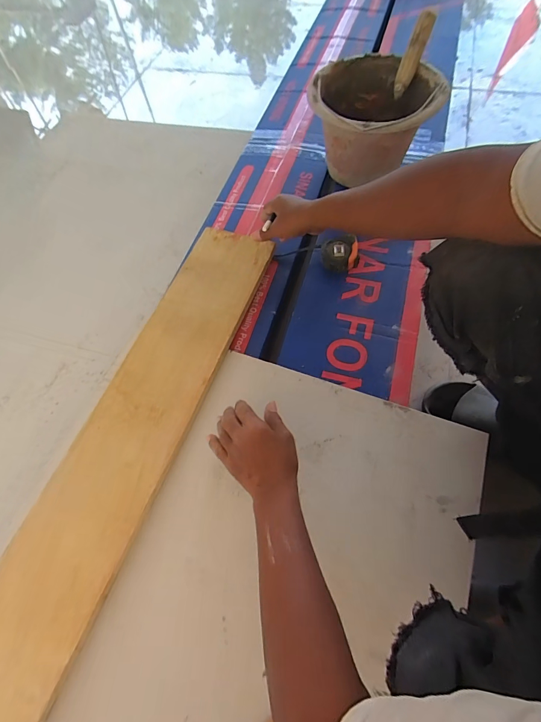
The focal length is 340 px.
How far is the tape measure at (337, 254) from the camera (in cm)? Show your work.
Edges: (320, 255), (358, 255)
True size ≈ 7.3 cm
Size in pixels = 358 − 320 = 38 px
Distance from the camera = focal length × true size ÷ size in pixels = 340 × 7.3 ÷ 38 = 65.3 cm
